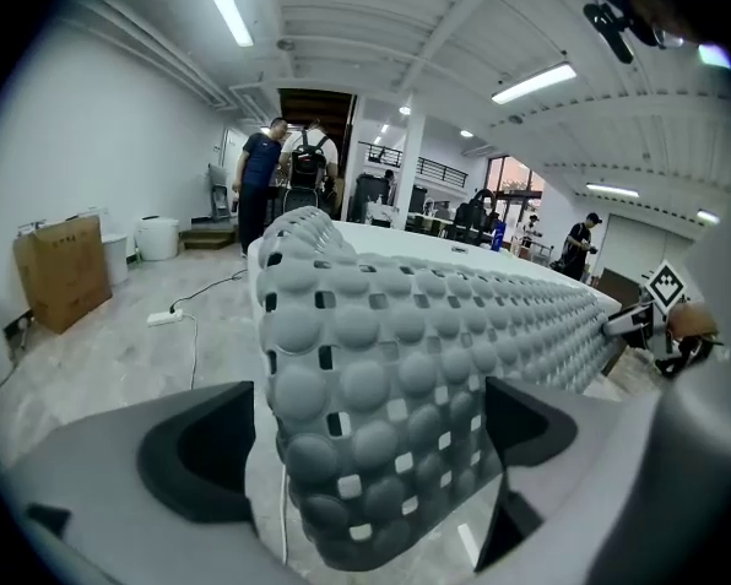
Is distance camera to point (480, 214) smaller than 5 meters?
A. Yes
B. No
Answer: A.
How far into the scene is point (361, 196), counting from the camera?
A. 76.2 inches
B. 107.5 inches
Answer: B.
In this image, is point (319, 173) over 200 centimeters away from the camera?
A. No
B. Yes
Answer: A.
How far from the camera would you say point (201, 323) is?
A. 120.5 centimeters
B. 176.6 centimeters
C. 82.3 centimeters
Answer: C.
